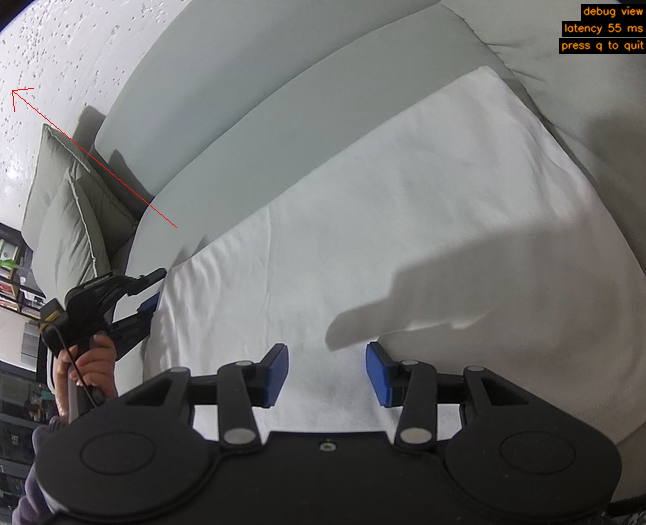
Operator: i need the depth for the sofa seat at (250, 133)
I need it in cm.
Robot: About 38.2 cm.
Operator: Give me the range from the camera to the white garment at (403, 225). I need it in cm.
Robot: About 18.2 cm.
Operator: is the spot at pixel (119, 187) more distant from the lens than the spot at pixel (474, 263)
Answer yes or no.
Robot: Yes.
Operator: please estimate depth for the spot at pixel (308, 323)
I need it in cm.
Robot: About 19.7 cm.
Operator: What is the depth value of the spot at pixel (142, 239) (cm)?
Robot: About 55.0 cm.
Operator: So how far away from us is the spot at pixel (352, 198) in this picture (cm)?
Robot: About 22.0 cm.
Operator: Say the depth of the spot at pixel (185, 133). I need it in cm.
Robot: About 50.3 cm.
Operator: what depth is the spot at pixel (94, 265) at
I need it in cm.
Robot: About 54.5 cm.
